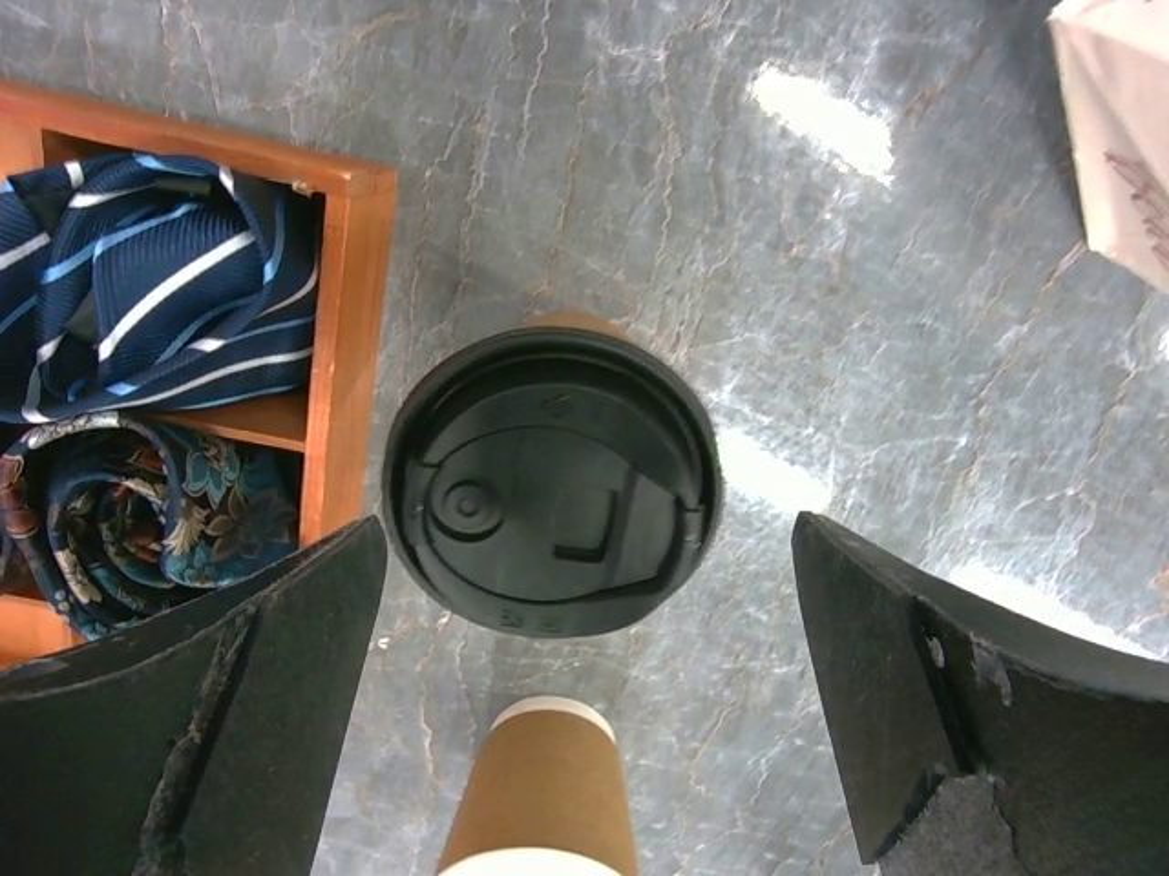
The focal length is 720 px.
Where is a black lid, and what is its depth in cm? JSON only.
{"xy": [554, 484], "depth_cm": 17.3}
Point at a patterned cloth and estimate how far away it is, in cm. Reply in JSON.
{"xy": [132, 515], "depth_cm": 25.1}
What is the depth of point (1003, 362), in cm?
26.8
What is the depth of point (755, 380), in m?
0.27
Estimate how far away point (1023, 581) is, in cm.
30.3
